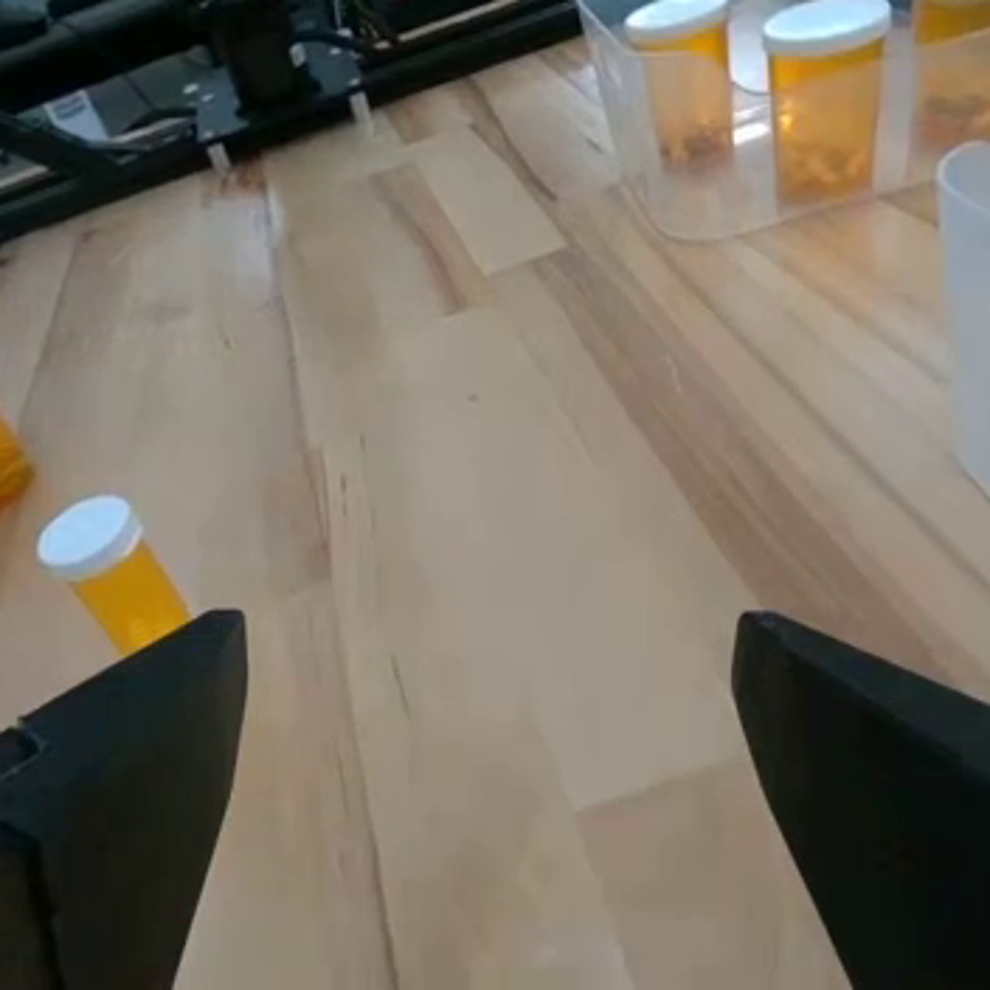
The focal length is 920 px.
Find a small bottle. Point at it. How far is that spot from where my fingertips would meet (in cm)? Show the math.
Where the fingertips would meet: pixel (508, 644), depth: about 10.9 cm
Small bottle: pixel (94, 552), depth: about 23.5 cm
Ahead = object depth - fingertip depth = 23.5 - 10.9 = 12.6 cm
Right of the fingertips: about -9.4 cm
Down from the fingertips: about -0.2 cm
Total distance = sqrt(ahead^2 + right^2 + down^2) = sqrt(12.6^2 + (-9.4)^2 + (-0.2)^2) = 15.7 cm
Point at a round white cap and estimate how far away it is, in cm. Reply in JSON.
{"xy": [831, 23], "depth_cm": 33.5}
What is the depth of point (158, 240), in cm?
58.1
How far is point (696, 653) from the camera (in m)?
0.231
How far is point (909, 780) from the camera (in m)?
0.075
